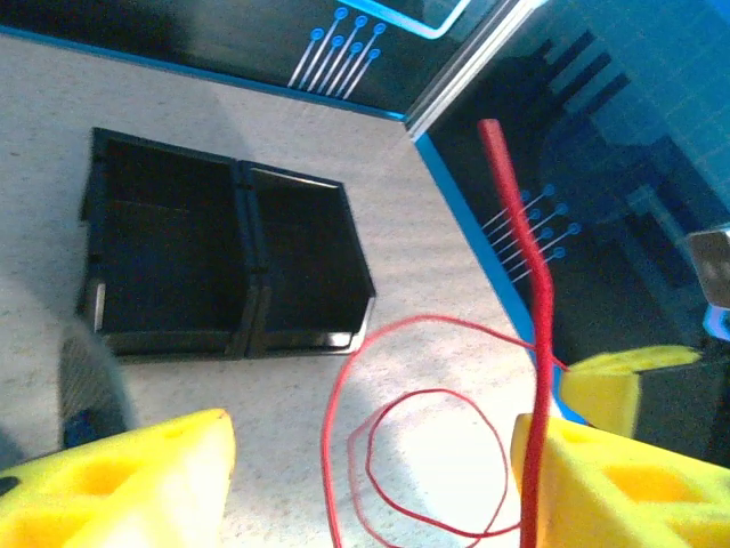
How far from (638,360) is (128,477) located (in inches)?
9.35

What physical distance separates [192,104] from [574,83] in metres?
0.543

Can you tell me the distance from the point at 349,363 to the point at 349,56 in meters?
0.481

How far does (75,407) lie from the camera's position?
0.707 feet

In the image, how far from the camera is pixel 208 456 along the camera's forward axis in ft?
0.286

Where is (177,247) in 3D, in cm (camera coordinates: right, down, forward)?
(-17.8, -2.5, 42.1)

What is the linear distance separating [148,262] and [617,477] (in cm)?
40.5

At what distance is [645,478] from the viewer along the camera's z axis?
7.2cm

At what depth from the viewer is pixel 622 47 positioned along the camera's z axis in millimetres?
607

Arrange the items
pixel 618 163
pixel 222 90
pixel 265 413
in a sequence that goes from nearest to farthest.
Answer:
pixel 265 413 < pixel 222 90 < pixel 618 163

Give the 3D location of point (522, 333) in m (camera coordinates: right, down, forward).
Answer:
(0.249, 0.095, 0.698)

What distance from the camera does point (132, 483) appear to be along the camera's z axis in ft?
0.212

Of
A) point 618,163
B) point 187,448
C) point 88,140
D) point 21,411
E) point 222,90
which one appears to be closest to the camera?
point 187,448

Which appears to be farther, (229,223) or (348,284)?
(348,284)

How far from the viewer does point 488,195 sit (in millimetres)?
780

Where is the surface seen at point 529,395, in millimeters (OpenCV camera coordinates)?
(229, 169, 614)

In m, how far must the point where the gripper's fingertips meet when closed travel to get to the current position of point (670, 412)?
0.176

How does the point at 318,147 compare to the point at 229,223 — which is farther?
the point at 318,147

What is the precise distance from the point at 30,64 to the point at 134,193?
0.599ft

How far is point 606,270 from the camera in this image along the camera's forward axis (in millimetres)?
646

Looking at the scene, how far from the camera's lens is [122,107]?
47.4cm

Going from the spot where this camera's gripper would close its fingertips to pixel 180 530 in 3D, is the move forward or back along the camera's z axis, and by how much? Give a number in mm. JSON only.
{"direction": "back", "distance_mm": 17}

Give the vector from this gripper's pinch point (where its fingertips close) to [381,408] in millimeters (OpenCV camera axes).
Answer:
(16, 106, 370)

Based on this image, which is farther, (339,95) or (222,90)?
(339,95)

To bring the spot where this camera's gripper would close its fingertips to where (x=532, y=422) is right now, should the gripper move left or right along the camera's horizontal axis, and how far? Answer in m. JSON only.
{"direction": "right", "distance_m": 0.031}

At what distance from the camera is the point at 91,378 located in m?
0.188
